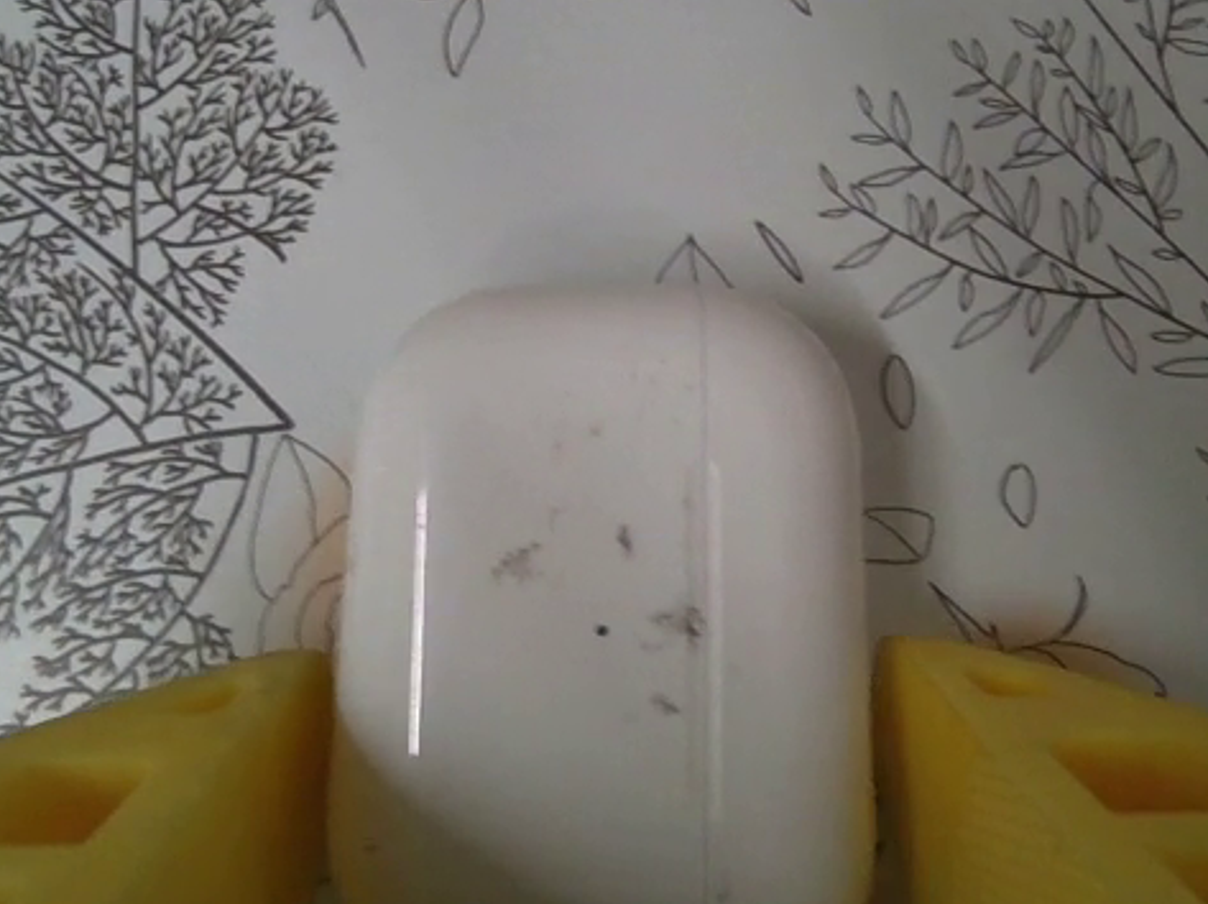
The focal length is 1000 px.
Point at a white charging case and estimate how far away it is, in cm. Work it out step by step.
Position in the image: (601, 652)
Edges: (346, 605), (861, 605)
Span in the image = 861 − 346 = 515 px
Real span ≈ 4.2 cm
Depth = focal length × real span / span in the image = 1000 × 4.2 / 515 = 8.2 cm
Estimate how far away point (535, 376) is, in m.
0.082
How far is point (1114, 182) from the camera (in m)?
0.109
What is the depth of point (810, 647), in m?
0.077
